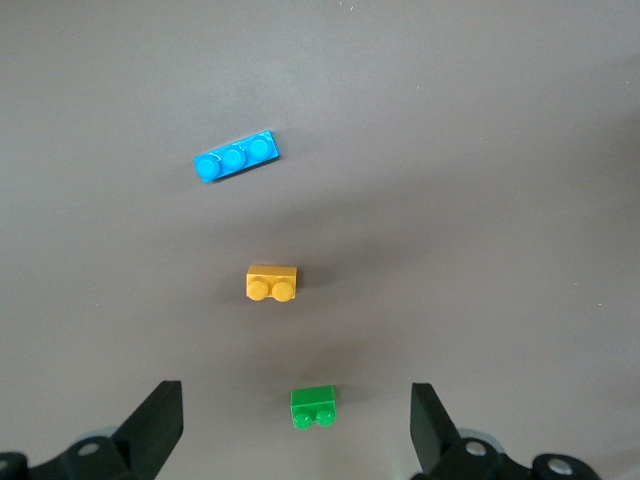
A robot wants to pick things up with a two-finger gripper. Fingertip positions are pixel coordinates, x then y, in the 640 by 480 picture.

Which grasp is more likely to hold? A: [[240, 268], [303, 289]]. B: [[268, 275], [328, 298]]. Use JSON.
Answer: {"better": "A", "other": "finger_hits_object"}

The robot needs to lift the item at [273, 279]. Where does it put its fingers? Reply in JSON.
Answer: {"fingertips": [[271, 298], [272, 263]]}

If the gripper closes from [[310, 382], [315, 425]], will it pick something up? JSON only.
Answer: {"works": true}

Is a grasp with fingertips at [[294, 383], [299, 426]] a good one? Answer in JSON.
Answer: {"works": true}

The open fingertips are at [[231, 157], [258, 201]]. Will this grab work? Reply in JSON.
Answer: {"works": false, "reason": "finger_hits_object"}

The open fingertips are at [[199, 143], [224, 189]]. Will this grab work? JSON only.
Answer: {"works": true}

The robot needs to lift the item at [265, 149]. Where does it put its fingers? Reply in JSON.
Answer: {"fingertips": [[230, 135], [246, 176]]}

